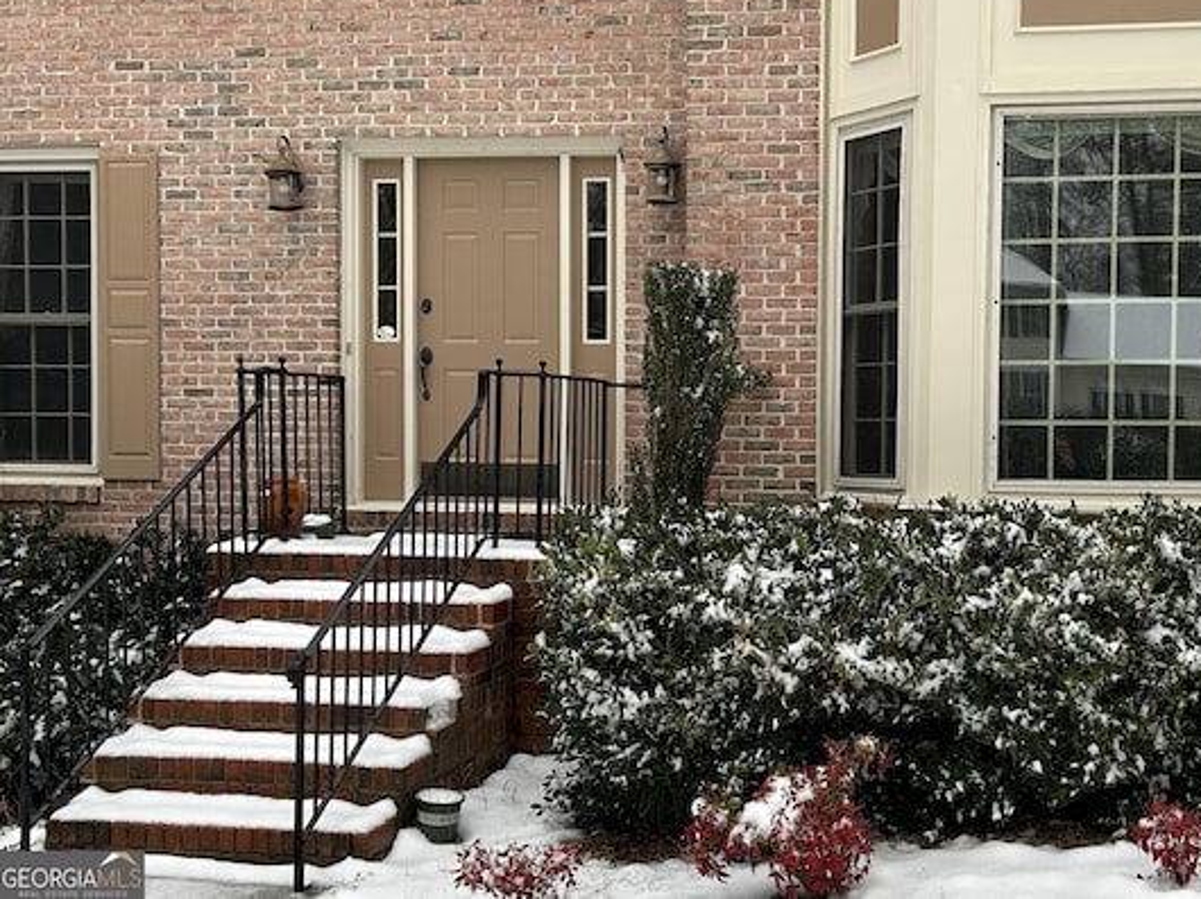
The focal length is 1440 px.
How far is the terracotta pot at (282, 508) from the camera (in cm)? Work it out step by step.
Edges: (285, 477), (285, 539)
True size ≈ 31.8 cm
Size in pixels = 539 - 477 = 62 px
Depth = focal length · true size / size in pixels = 1440 · 31.8 / 62 = 738.6 cm
